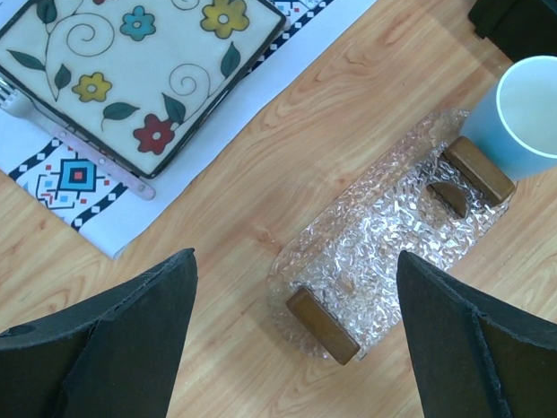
Relative to the camera, the point at (352, 310) sits at a depth of 28.1 centimeters.
In camera coordinates, the point at (404, 386) has a depth of 33.5 centimeters.
The point at (152, 399) has a depth from the camera of 10.5 centimeters.
The point at (342, 87) sits 39.4 centimeters from the camera.
The distance from the camera to the point at (178, 94) is 38.0 centimeters.
Taking depth into account, the point at (152, 399) and the point at (173, 207) are 27.9 centimeters apart.
The distance from the camera to the point at (56, 58) is 38.7 centimeters.
